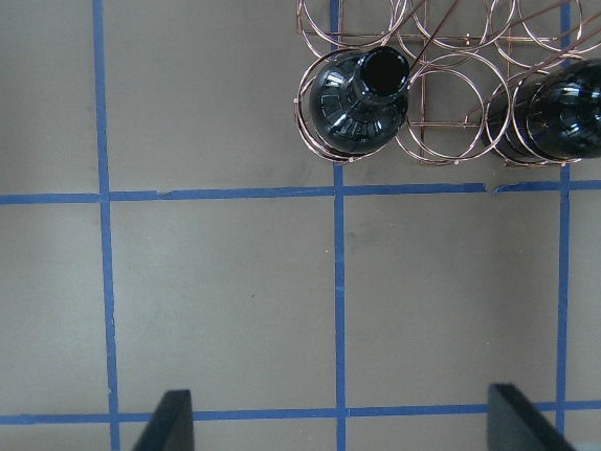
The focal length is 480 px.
distance camera to pixel (423,277) (mm): 512
pixel (560,380) depth estimate (mm): 522
pixel (595,275) ↔ pixel (83,416) distance (mm): 569
pixel (595,275) depth value (mm): 511
pixel (179,355) range from camera (mm): 521
pixel (83,416) depth value (mm): 528
